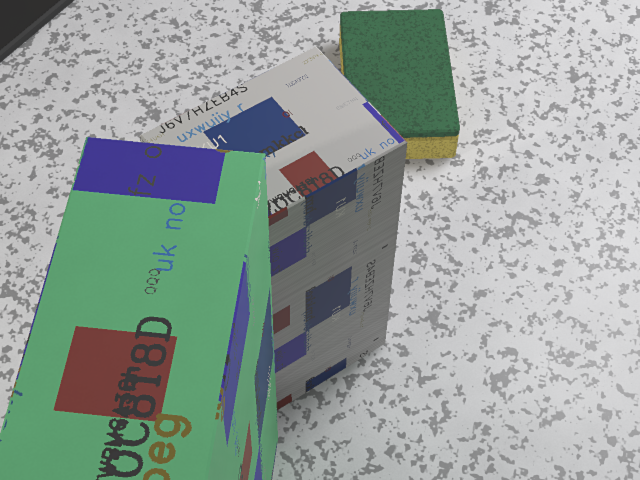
the sponge at <404, 75>/the surface at <123, 437> closer to camera: the surface at <123, 437>
extra camera distance the surface at <551, 105> compared to the surface at <386, 366>: 0.099 meters
depth at the surface at <562, 338>: 0.610 meters
the surface at <417, 87> z-depth: 0.672 meters
sensor-to-surface at <357, 29> distance: 0.697 meters
camera range to the surface at <493, 438>: 0.578 meters
distance the surface at <123, 437> to the sponge at <404, 75>: 0.386 meters
